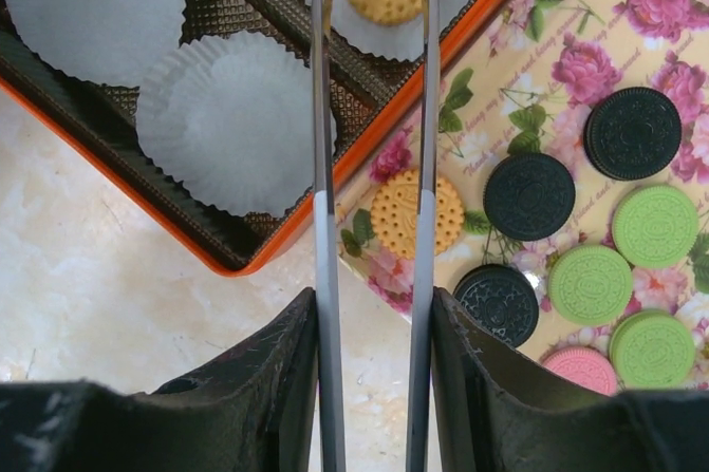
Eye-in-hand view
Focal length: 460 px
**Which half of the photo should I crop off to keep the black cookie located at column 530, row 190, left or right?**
left

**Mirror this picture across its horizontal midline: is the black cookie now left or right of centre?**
right

